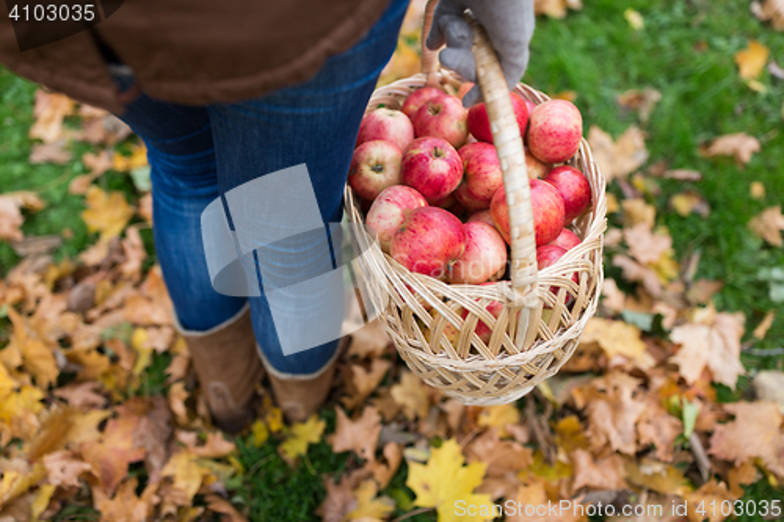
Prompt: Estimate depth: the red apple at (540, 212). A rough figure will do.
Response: 80 centimetres.

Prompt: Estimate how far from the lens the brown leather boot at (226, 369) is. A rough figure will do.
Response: 94 centimetres.

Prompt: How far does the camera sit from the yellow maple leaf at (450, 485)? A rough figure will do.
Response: 90 centimetres.

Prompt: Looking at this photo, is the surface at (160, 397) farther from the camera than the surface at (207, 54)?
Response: Yes.

